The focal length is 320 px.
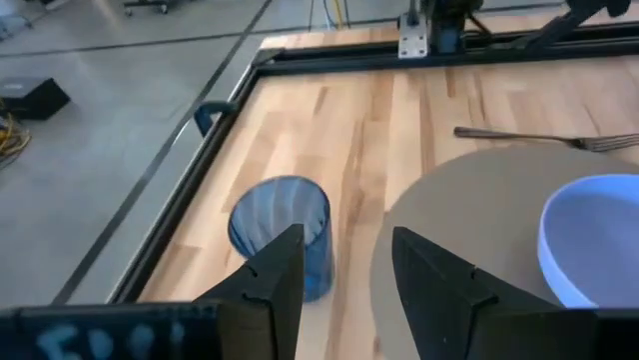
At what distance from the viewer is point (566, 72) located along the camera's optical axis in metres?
0.509

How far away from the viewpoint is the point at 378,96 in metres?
0.550

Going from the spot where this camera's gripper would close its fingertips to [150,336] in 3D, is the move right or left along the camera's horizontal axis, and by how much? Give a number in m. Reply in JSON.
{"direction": "left", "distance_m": 0.029}

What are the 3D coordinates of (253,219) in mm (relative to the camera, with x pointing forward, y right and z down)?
(299, -64, 34)

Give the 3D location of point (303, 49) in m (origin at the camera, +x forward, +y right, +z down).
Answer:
(0.679, -0.041, -0.281)

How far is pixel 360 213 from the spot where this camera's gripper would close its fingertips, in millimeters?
292

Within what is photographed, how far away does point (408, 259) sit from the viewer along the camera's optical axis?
0.089 metres

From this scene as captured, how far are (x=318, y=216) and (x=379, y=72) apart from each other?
1.293 ft

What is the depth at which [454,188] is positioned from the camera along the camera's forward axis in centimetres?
39.8

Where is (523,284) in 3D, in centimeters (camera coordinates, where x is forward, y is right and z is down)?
(31.0, 19.5, 9.8)

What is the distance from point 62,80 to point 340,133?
11.621 feet

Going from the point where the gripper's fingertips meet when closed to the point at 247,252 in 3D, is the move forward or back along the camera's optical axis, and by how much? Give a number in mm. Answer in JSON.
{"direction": "forward", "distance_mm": 168}

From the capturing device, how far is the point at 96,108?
248.8 centimetres

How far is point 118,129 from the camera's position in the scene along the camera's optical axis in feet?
7.354

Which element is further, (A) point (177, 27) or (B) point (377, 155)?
(A) point (177, 27)

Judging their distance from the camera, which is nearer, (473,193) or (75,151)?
(473,193)

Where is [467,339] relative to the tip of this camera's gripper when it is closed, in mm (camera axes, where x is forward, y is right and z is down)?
(-48, 18, 11)

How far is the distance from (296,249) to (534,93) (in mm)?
543

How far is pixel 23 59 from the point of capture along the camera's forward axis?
3421 millimetres

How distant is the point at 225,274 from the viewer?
0.376 meters

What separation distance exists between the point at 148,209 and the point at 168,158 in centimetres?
38.1

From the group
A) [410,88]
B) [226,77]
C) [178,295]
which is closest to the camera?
[178,295]

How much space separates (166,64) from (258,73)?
2593mm

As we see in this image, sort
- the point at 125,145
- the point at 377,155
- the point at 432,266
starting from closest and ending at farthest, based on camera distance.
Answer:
the point at 432,266 → the point at 377,155 → the point at 125,145

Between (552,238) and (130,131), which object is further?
(130,131)

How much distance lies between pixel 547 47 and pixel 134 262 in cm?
69.3

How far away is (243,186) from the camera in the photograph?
464 millimetres
